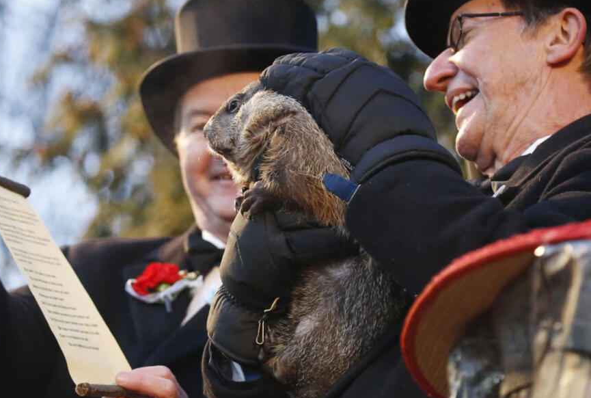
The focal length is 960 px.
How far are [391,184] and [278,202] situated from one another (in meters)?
0.45

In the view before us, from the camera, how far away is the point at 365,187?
2034 mm

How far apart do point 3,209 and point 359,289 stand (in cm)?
111

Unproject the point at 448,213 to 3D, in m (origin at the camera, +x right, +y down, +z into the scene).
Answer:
(0.31, 0.03, 1.94)

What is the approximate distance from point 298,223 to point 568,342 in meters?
1.13

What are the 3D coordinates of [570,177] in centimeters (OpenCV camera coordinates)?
(63, -5, 222)

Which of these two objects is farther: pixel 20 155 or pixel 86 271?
pixel 20 155

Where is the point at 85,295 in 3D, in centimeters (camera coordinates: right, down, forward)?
(-59, 27, 272)

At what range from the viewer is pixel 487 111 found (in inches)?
110

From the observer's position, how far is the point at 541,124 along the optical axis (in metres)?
2.75

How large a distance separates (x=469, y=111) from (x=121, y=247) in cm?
186

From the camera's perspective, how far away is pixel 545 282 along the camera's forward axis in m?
1.36

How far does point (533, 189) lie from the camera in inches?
91.2

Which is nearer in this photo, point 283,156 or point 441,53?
point 283,156

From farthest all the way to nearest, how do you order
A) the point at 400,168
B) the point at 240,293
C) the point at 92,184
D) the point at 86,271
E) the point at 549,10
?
the point at 92,184
the point at 86,271
the point at 549,10
the point at 240,293
the point at 400,168

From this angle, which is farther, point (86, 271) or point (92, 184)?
point (92, 184)

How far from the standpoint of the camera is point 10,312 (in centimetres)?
353

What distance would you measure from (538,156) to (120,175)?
763cm

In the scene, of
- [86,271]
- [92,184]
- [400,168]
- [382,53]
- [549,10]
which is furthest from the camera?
[92,184]

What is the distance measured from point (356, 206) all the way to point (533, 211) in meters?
0.37

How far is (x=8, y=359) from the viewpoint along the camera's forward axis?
3.46m

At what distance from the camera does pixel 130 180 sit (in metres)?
9.80

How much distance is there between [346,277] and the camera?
7.83 feet
